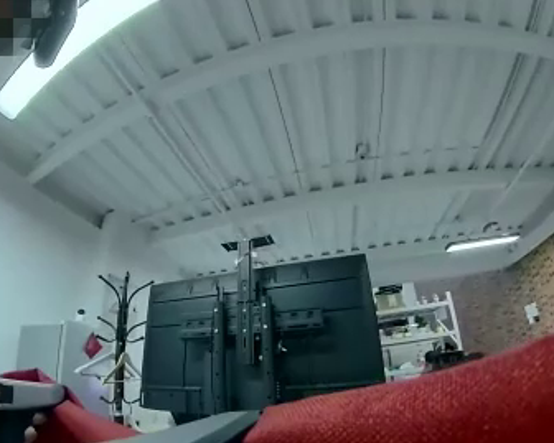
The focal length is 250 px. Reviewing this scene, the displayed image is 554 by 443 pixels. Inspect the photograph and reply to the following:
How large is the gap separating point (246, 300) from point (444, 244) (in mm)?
3619

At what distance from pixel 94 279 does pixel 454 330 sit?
4220 mm

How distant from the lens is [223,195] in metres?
2.565

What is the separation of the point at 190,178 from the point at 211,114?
2.313ft

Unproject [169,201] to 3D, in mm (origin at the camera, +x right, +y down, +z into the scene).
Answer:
(-1118, -239, 2540)

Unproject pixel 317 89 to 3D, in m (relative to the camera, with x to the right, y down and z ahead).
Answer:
(0.275, -0.924, 1.724)

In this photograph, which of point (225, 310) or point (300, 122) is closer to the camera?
point (225, 310)

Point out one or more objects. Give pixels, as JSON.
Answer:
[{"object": "weave", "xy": [447, 414]}]

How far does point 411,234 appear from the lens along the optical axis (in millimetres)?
3411

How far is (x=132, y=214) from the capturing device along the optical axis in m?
2.619

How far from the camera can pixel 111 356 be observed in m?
0.989

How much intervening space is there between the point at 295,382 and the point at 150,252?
260.3 centimetres

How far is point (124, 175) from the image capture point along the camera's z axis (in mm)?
2144

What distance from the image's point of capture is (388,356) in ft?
11.095

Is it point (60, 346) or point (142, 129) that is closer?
point (60, 346)

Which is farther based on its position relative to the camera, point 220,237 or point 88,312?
point 220,237

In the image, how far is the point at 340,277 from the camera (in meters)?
1.077

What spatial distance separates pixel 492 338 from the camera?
3.207 meters
